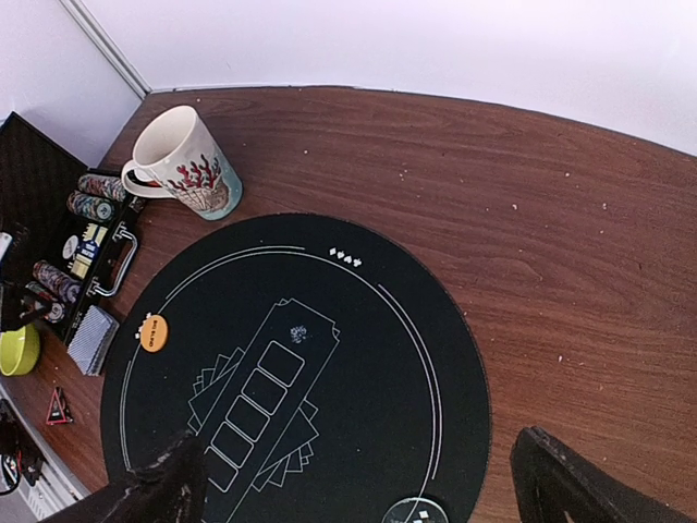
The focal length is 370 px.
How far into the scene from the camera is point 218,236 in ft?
1.51

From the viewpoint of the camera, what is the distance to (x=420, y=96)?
48.7 cm

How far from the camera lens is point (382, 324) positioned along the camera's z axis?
14.40 inches

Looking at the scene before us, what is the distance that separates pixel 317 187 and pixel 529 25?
0.33 meters

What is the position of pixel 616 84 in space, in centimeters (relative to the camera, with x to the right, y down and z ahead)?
(32.2, -21.3, 33.8)

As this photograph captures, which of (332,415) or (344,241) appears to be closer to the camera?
(332,415)

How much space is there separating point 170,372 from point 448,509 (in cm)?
34.3

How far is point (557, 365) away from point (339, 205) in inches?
11.78

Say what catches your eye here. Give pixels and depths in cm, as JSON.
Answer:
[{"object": "round mat", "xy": [359, 328], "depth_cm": 36.9}]

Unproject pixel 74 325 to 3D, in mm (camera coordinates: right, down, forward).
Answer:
(-413, 98, 435)

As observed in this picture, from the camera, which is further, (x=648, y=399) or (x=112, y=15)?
(x=112, y=15)

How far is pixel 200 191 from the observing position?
0.41 m

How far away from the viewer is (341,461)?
31.7 cm

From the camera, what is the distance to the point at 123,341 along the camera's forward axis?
17.03 inches

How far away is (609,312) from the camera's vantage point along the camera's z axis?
1.027 feet

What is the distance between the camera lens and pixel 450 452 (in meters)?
0.30

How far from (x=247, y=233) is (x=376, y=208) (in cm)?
16.3

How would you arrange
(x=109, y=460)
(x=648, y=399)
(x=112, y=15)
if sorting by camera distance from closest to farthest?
(x=648, y=399)
(x=109, y=460)
(x=112, y=15)
